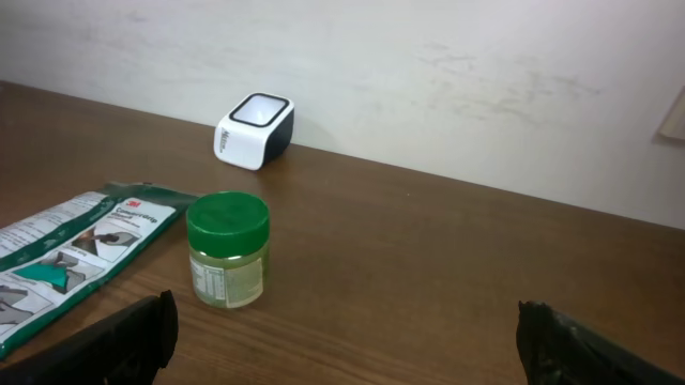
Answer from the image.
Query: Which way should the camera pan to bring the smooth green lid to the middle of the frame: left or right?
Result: Left
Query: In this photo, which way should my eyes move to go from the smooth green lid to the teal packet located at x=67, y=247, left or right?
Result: Left
